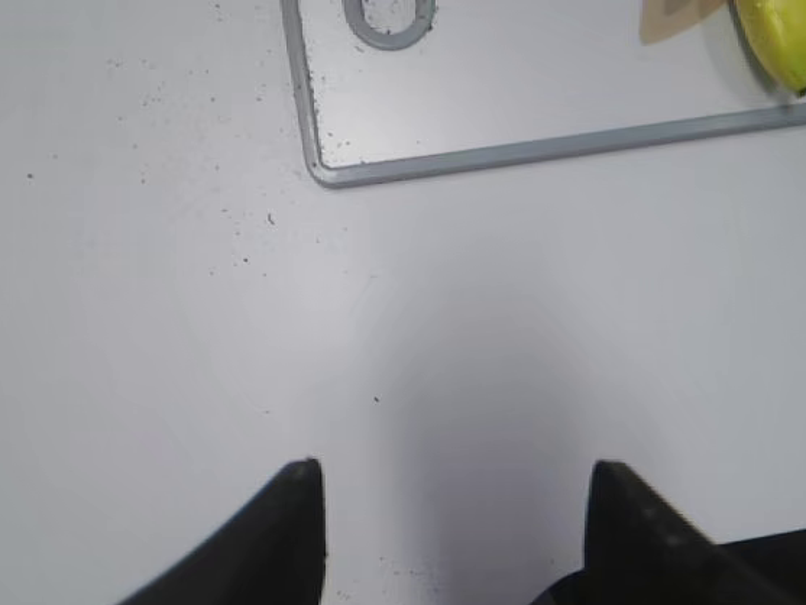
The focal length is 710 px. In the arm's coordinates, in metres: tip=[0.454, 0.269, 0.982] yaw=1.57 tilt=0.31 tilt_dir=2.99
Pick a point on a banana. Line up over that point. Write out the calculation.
Banana: at (785, 29)
Spot straight below the gripper: (428, 373)
Error right in the image ~ 0.147 m
Error up in the image ~ 0.148 m
Image right, in the arm's axes = (cos(yaw), sin(yaw)) = (cos(1.57), sin(1.57)) = (0.001, 1.000)
Image up, in the arm's axes = (-sin(yaw), cos(yaw)) = (-1.000, 0.001)
Move = error right * image right + error up * image up = 0.147 * (0.001, 1.000) + 0.148 * (-1.000, 0.001) = (-0.148, 0.147) m
New position = tip + move = (0.454, 0.269) + (-0.148, 0.147) = (0.306, 0.416) m
Distance to move = sqrt((-0.148)**2 + 0.147**2) = 0.209 m
Lined up before moving (within 0.02 m)? 0.209 >= 0.02, so no
